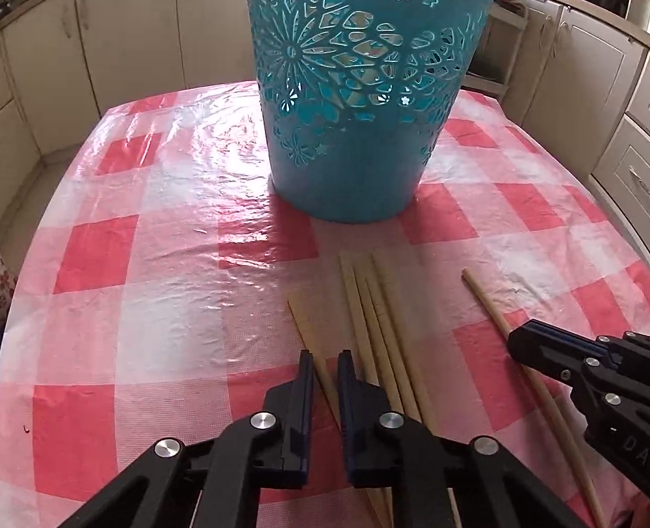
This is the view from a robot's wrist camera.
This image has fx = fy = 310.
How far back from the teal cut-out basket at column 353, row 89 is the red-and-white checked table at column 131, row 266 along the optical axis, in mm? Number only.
37
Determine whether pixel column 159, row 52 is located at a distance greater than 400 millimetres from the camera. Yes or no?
Yes.
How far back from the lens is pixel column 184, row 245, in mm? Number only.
164
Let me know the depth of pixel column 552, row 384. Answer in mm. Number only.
126
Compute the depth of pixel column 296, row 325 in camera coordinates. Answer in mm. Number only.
141
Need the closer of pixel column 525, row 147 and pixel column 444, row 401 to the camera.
pixel column 444, row 401
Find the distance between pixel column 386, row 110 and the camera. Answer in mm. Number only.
123
